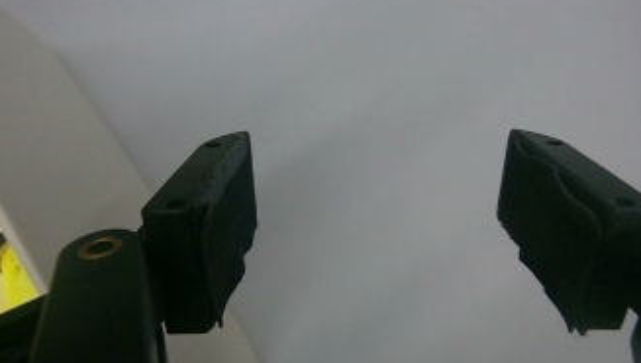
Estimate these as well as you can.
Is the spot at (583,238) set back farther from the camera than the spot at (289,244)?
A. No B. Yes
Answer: A.
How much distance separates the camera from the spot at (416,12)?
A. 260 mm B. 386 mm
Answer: A.
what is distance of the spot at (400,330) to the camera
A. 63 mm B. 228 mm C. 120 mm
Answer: B.
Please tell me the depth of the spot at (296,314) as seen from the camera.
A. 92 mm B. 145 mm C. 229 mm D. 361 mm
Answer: C.
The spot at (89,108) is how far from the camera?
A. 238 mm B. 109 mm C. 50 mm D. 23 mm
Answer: A.
